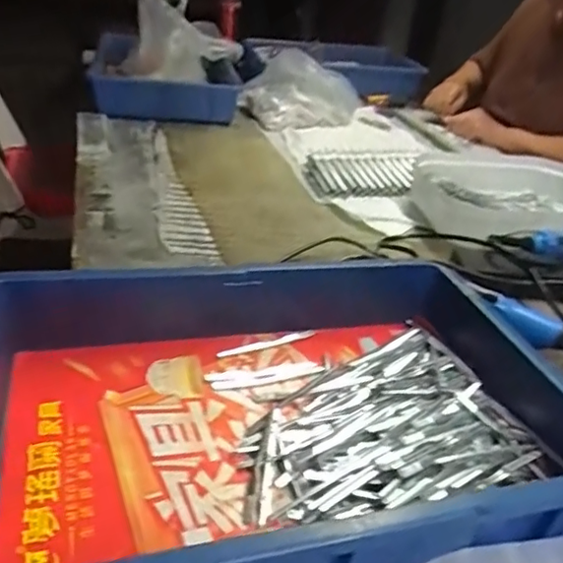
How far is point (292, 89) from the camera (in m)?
1.17
